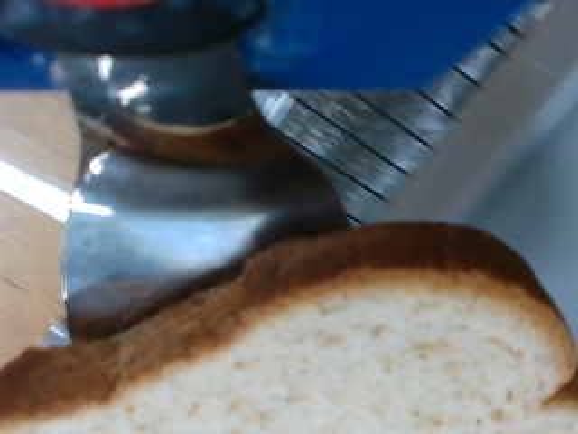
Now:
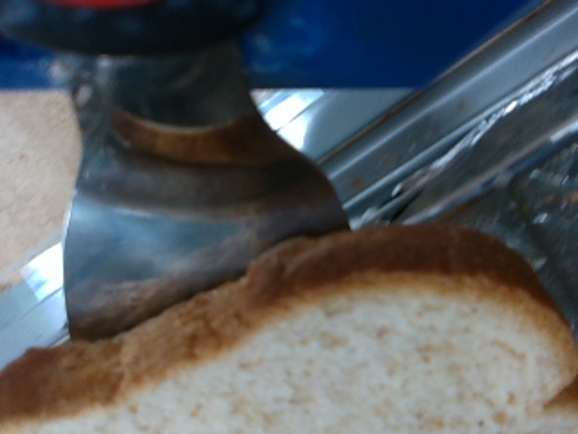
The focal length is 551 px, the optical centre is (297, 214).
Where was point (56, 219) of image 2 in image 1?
hidden
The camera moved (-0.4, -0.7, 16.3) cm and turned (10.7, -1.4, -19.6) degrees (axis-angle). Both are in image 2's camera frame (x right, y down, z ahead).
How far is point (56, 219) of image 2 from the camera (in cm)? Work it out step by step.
Match in image 1: hidden, so can't triangulate
Depth ≈ 25.2 cm
